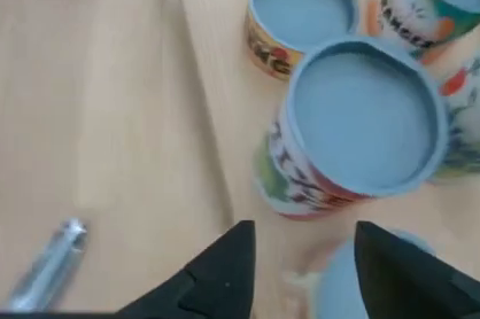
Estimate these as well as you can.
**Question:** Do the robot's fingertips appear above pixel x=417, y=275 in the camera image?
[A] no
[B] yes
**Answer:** B

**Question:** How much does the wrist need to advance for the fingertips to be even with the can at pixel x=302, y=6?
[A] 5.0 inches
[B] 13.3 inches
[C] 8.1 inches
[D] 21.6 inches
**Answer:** A

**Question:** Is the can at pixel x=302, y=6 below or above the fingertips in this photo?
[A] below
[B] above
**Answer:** B

